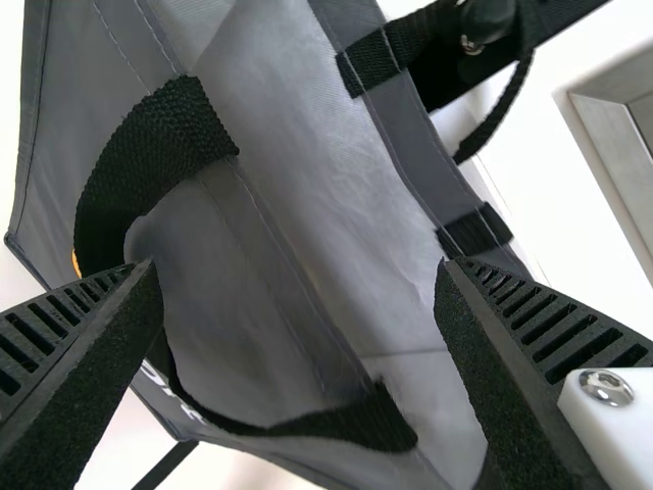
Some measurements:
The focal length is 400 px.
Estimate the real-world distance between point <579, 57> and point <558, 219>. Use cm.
14 cm.

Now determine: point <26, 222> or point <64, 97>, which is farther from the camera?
Point <26, 222>.

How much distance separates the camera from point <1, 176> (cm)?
42 cm.

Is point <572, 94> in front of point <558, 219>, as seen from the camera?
Yes.

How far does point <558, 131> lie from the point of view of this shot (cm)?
34 cm.

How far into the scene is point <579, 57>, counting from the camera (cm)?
31 cm.

